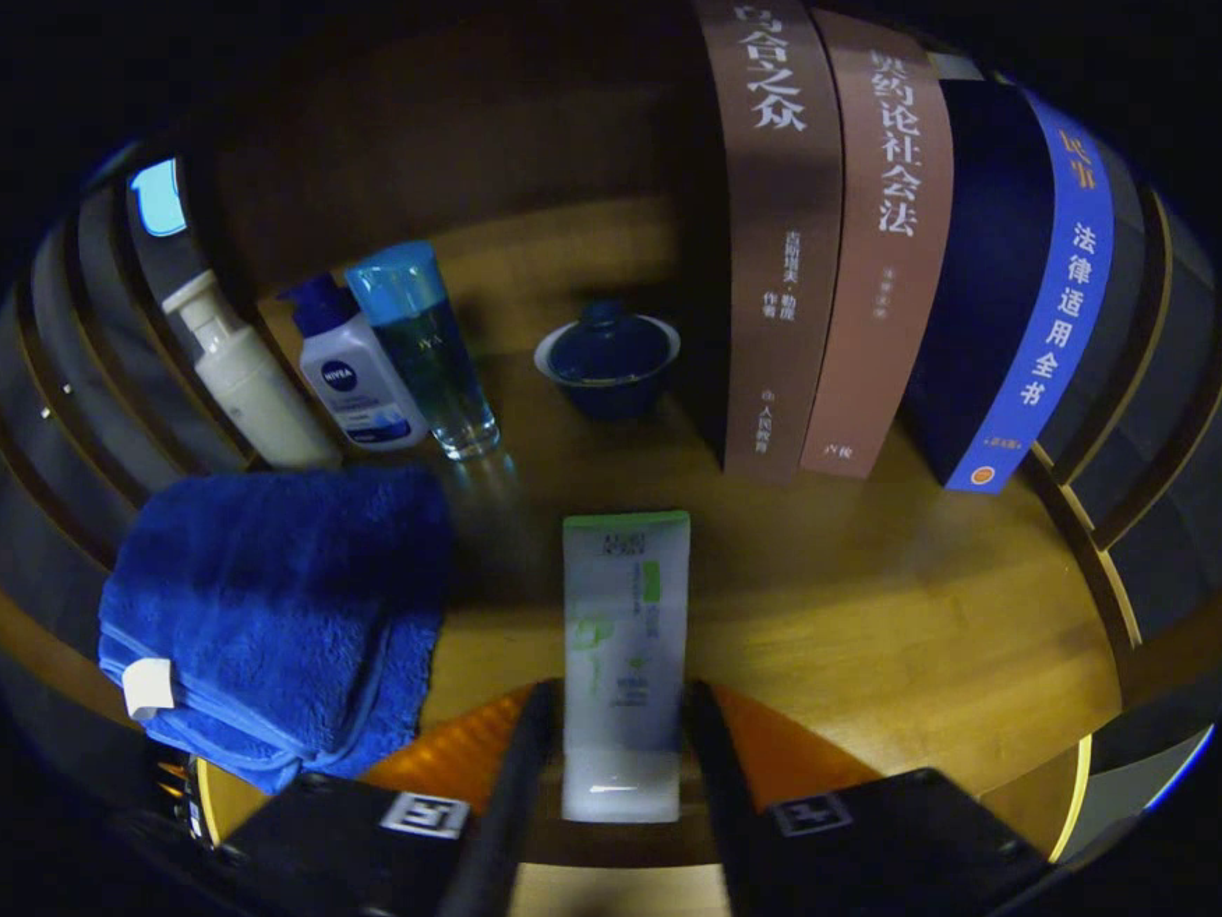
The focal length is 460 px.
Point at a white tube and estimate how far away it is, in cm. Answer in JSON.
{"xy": [606, 705], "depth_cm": 14.3}
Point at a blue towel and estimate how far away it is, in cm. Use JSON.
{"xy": [276, 586], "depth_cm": 12.8}
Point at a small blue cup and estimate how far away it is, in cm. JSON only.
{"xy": [606, 356], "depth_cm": 21.5}
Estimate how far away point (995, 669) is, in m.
0.13
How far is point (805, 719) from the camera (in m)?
0.14
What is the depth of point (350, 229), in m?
0.21
